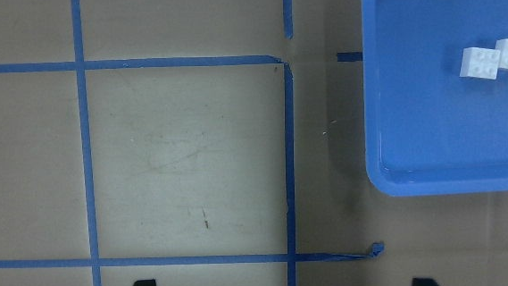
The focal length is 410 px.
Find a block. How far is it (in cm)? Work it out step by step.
Location: (480, 62)
Edge pixels: (463, 61), (498, 64)
Span in pixels = sqrt((498 - 463)^2 + (64 - 61)^2) = 35 px
Physical span: about 3.7 cm
Depth = focal length * physical span / span in pixels = 410 * 3.7 / 35 = 43.3 cm
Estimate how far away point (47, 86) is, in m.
0.482
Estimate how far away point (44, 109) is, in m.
0.486
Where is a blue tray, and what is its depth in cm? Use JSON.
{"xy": [445, 133], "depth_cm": 48.6}
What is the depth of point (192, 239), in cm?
50.3
